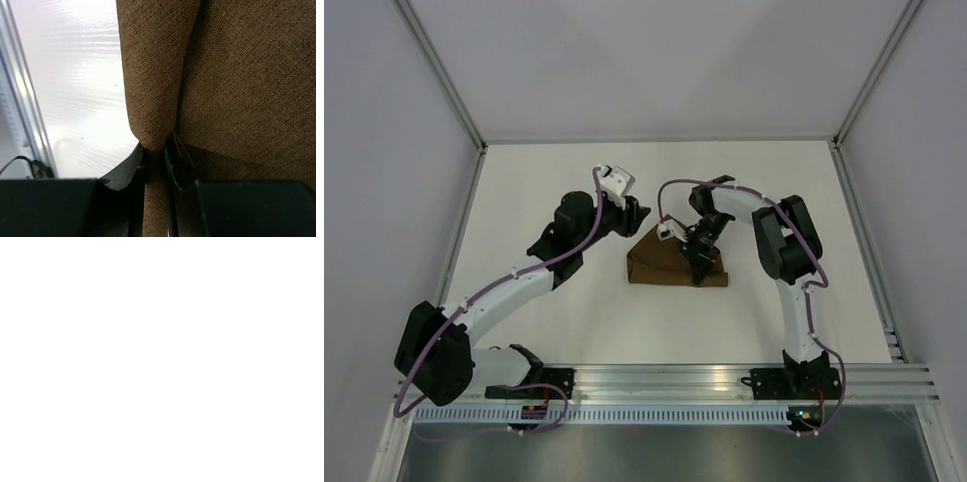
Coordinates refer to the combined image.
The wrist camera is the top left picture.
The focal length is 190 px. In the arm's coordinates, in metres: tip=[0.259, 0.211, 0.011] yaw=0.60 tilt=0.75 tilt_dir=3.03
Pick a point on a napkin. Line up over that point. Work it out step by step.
Napkin: pixel (155, 88)
Spot straight below the gripper: (155, 144)
Error right in the picture ~ 0.012 m
Error up in the picture ~ 0.050 m
Picture right, in the arm's axes = (cos(yaw), sin(yaw)) = (cos(0.60), sin(0.60)) = (0.825, 0.565)
Picture up, in the arm's axes = (-sin(yaw), cos(yaw)) = (-0.565, 0.825)
Move = error right * picture right + error up * picture up = 0.012 * (0.825, 0.565) + 0.050 * (-0.565, 0.825) = (-0.018, 0.048) m
Target = tip + move = (0.259, 0.211) + (-0.018, 0.048) = (0.241, 0.259) m
Length of the move = sqrt((-0.018)**2 + 0.048**2) = 0.051 m
Lined up before the move (within 0.02 m)? 0.051 >= 0.02, so no
